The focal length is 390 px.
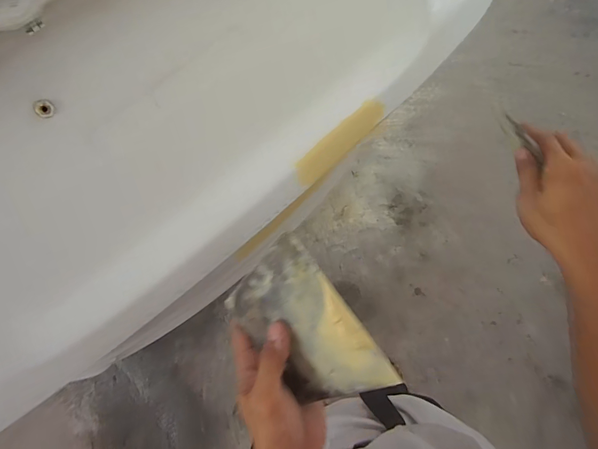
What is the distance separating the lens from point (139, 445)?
144.8 centimetres

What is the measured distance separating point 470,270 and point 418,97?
819mm

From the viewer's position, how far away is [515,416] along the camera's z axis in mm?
1445

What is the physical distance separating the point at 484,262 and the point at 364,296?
566 millimetres

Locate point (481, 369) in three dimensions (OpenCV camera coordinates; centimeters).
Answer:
(70.7, 56.2, 150.9)

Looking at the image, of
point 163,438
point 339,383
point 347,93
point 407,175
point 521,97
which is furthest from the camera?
point 521,97

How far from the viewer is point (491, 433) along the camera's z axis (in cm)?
144.3

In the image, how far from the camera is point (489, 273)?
167.9 centimetres

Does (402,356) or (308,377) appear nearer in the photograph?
(308,377)

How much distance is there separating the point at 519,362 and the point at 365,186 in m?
0.92

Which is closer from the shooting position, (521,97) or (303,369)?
(303,369)

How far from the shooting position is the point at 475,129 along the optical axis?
1.79m

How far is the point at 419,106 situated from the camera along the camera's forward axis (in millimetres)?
1787

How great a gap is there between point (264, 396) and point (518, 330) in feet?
5.02

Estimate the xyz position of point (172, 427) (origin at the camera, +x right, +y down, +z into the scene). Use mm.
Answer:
(-486, 778, 1490)

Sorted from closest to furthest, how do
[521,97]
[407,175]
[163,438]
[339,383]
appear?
[339,383] < [163,438] < [407,175] < [521,97]

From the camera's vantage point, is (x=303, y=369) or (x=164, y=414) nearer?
(x=303, y=369)

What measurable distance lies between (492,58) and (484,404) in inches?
60.52

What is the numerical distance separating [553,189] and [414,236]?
1307 mm

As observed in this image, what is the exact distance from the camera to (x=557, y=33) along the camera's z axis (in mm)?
1924

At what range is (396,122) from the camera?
177.4 cm

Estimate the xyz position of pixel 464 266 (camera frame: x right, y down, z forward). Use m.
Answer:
(0.733, 0.185, 1.719)

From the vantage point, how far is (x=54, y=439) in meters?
1.49
